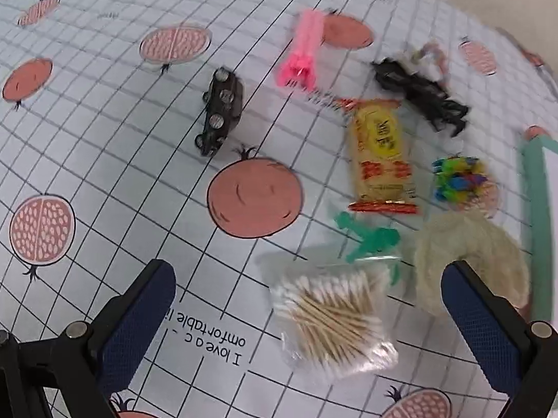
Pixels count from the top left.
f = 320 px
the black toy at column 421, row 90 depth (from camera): 11.0 inches
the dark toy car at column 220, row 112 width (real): 1.2 inches
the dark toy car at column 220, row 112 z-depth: 8.7 inches
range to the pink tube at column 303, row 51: 10.6 inches
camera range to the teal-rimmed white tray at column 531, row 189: 10.6 inches
